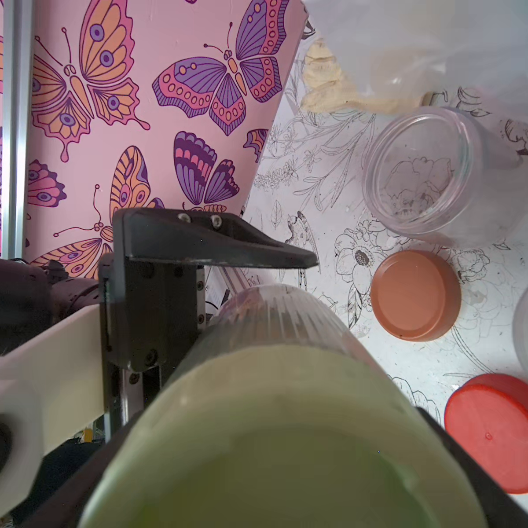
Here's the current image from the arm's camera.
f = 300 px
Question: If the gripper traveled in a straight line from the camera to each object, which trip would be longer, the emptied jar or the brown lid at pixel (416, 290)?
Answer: The brown lid.

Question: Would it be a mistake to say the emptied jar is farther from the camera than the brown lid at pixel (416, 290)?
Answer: Yes.

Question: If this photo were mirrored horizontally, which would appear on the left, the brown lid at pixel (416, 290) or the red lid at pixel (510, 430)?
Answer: The red lid.

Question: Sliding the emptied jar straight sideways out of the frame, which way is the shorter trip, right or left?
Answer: Right.

